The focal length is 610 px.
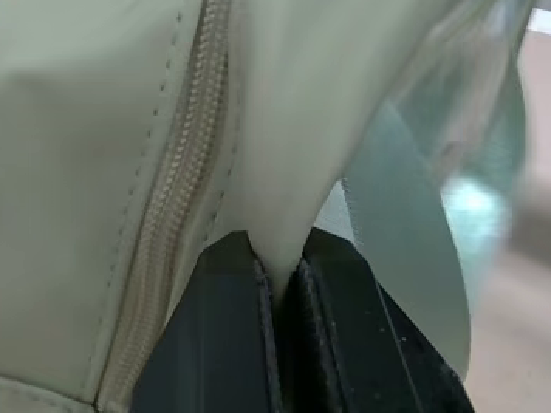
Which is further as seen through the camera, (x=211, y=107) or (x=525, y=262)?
(x=525, y=262)

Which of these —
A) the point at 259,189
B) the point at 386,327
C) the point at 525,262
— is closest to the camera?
the point at 386,327

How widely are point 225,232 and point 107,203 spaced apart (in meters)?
0.026

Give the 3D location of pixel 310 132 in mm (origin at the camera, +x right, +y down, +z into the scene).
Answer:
(5, -11, 88)

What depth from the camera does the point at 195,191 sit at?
103 millimetres

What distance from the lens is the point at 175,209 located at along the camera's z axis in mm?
104

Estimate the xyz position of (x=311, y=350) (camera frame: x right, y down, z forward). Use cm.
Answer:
(0.4, 1.6, 6.9)

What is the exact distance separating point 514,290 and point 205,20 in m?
0.254

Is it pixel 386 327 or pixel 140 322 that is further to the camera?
pixel 140 322

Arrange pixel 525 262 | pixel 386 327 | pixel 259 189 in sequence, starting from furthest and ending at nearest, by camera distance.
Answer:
pixel 525 262, pixel 259 189, pixel 386 327

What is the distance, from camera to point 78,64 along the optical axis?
0.349 feet

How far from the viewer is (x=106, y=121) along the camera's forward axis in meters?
0.106

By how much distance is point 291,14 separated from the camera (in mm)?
99

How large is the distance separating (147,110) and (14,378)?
0.064 metres

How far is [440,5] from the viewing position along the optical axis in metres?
0.104

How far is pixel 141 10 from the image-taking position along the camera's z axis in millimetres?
109

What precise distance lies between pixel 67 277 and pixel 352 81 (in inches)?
2.53

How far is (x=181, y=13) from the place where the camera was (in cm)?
10.2

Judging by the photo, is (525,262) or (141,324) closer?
(141,324)

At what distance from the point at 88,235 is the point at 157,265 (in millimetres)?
15

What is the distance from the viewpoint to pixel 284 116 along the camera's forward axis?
0.091 m

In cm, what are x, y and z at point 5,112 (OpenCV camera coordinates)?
(-5.2, -1.8, 11.3)
